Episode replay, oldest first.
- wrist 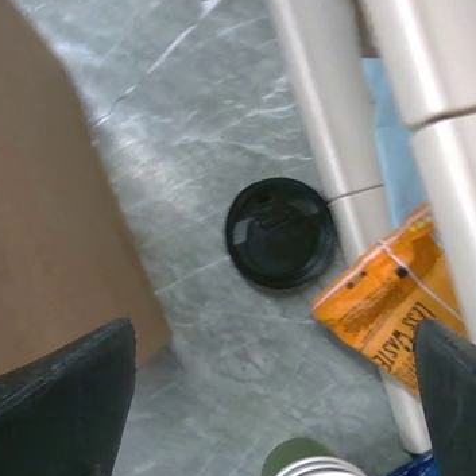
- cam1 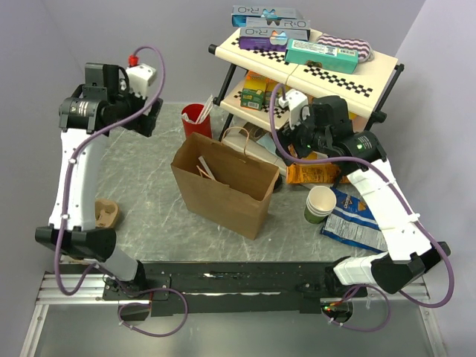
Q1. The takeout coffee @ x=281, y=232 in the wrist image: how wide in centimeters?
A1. 9.3cm

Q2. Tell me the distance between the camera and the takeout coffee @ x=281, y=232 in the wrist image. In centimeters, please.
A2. 44.7cm

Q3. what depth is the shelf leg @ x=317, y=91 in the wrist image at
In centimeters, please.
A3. 45.6cm

